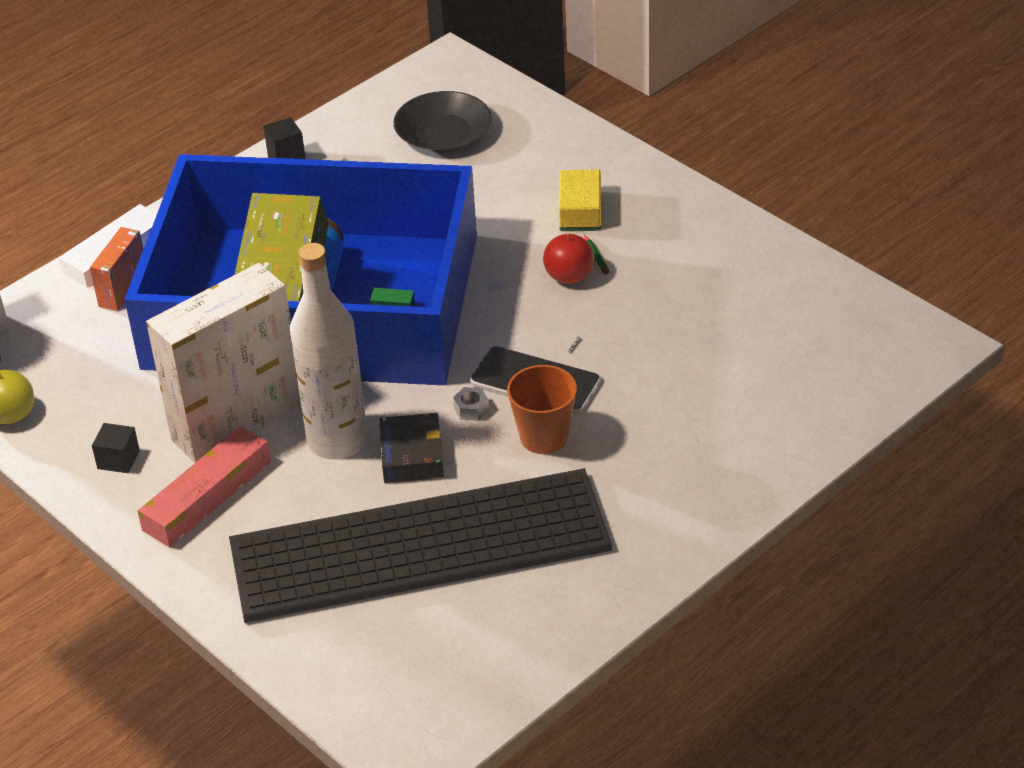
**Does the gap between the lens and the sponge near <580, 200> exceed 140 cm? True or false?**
True

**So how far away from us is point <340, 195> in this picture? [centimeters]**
About 298 cm

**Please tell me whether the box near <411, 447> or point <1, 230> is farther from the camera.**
Point <1, 230>

